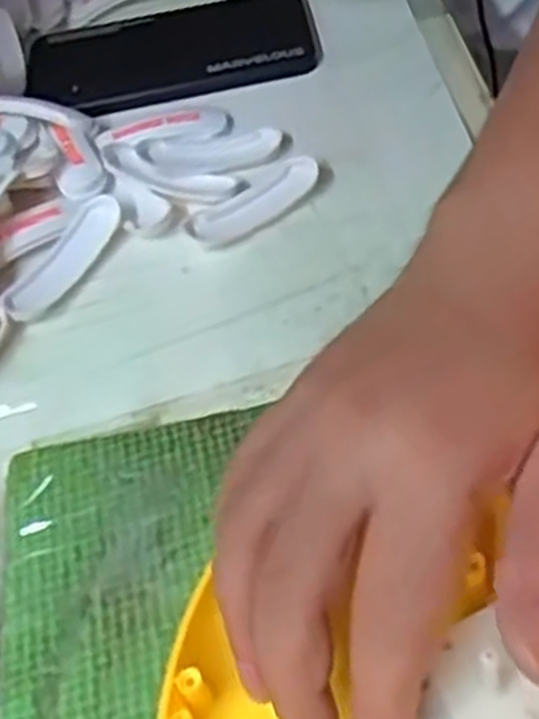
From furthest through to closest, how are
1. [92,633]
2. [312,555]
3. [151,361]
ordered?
[151,361]
[92,633]
[312,555]

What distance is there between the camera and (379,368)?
0.277 meters

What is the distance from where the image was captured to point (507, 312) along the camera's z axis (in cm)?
28.0

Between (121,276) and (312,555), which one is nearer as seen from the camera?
(312,555)

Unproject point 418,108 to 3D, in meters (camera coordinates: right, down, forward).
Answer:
(0.079, -0.133, 0.482)

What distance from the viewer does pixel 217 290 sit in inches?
17.07

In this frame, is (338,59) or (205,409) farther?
(338,59)

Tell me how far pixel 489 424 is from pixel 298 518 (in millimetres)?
57

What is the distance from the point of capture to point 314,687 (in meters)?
0.266

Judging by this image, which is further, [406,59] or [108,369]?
[406,59]

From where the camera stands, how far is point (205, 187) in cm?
46.0

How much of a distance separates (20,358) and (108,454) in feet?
0.251

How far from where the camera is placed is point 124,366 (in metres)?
0.419

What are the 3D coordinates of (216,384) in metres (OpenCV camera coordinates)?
(-0.021, 0.009, 0.406)

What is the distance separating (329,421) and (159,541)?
10.7cm

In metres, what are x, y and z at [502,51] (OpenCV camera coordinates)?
(0.198, -0.263, 0.757)

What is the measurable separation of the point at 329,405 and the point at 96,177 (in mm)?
236

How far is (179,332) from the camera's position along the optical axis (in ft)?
1.398

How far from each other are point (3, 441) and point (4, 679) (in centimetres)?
9.9

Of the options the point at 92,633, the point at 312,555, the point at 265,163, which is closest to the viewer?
the point at 312,555

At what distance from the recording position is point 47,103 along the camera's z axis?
49.0 centimetres

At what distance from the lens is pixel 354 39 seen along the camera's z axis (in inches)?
20.58

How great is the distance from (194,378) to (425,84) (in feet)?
0.688
